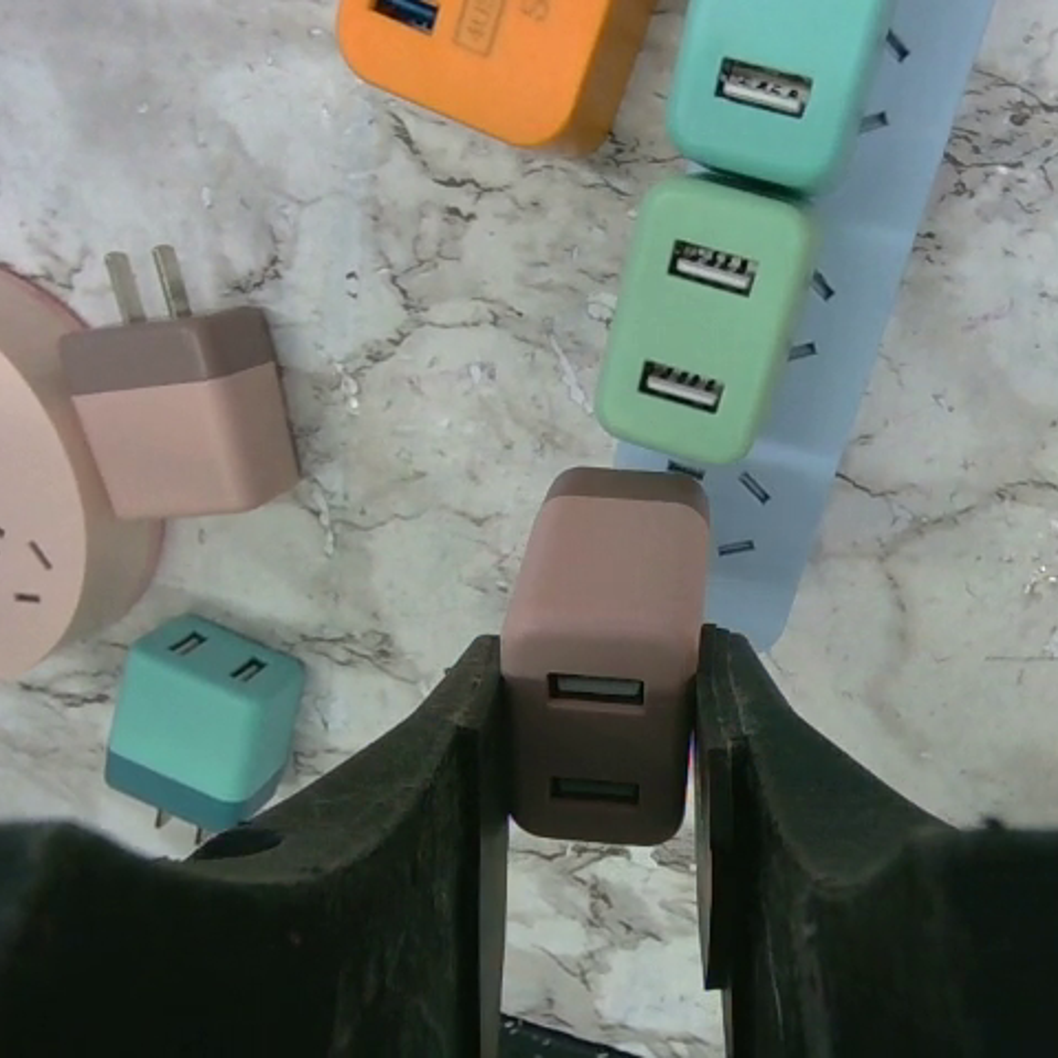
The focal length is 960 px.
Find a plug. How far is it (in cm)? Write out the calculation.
Location: (177, 391)
Edge pixels: (75, 403), (276, 362)
Span in the image = √((276 - 75)² + (403 - 362)²) = 205 px
True span ≈ 4.5 cm
Distance from the camera = focal length × true span / span in the image = 960 × 4.5 / 205 = 21.1 cm
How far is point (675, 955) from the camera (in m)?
0.271
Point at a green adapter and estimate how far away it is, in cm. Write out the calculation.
Location: (774, 67)
Edge pixels: (677, 60), (864, 100)
Span in the image = √((864 - 677)² + (100 - 60)²) = 191 px
True span ≈ 2.6 cm
Distance from the camera = focal length × true span / span in the image = 960 × 2.6 / 191 = 13.1 cm
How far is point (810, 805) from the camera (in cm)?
8.1
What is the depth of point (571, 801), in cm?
12.8
